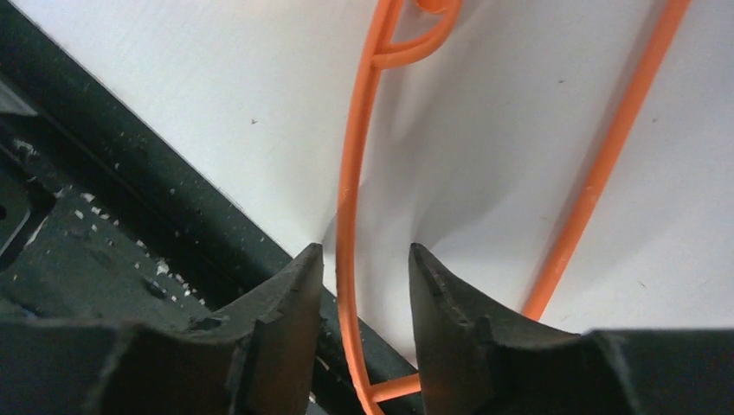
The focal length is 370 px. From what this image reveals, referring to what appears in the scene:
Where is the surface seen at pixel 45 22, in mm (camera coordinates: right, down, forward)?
(-132, -76, 151)

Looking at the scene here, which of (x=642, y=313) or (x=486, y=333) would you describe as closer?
(x=486, y=333)

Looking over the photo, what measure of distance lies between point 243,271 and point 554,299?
5.23 inches

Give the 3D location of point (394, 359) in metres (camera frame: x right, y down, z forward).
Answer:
(0.010, 0.066, 0.162)

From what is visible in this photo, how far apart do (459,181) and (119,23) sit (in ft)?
0.492

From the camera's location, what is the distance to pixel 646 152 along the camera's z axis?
0.458 ft

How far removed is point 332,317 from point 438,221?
64 millimetres

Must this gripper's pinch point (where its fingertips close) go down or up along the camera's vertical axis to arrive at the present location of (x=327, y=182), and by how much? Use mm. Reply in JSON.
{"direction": "up", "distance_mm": 27}

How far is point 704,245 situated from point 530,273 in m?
0.066

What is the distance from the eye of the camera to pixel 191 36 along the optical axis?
0.146 metres

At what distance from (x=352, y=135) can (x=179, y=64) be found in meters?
0.079

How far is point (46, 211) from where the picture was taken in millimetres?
158

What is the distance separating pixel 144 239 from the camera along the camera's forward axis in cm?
16.2

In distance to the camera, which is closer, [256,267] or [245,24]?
[245,24]

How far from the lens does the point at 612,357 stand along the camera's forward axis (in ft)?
0.105

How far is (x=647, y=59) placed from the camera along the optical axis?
13.2 cm

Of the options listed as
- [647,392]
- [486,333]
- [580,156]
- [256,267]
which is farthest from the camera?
[256,267]

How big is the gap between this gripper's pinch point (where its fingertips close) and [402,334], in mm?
42

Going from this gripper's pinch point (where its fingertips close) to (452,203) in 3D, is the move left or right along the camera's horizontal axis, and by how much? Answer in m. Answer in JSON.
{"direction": "right", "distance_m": 0.034}

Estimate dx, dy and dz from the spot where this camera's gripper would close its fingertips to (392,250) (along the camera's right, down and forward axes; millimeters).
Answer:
(11, 1, 5)

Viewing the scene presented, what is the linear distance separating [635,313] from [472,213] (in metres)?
0.079

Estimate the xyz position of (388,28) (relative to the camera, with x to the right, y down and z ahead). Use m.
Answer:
(0.006, -0.061, 0.126)

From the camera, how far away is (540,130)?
0.141 meters

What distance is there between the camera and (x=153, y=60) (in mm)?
149

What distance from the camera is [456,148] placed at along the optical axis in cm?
14.5

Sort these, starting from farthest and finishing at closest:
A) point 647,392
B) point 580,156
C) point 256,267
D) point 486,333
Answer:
point 256,267
point 580,156
point 486,333
point 647,392
